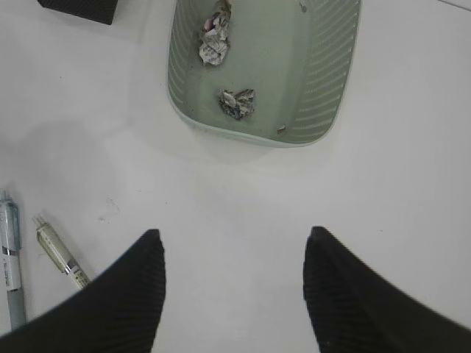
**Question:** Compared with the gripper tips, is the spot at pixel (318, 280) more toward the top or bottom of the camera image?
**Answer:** Bottom

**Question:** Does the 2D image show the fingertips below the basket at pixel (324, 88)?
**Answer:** Yes

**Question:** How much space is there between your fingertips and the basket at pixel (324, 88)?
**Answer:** About 0.266 m

